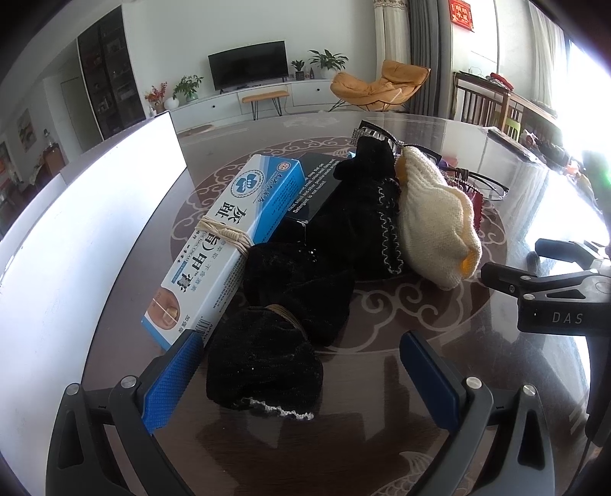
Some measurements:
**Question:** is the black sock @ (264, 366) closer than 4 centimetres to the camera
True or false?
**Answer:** False.

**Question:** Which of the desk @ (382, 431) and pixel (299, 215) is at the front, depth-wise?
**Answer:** The desk @ (382, 431).

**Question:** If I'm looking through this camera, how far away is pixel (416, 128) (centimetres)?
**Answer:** 40.4 centimetres.

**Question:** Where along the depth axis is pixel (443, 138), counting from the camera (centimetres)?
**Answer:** 37.0 centimetres.

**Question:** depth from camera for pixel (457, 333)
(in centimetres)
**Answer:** 13.0 centimetres.

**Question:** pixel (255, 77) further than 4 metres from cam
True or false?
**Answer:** False.

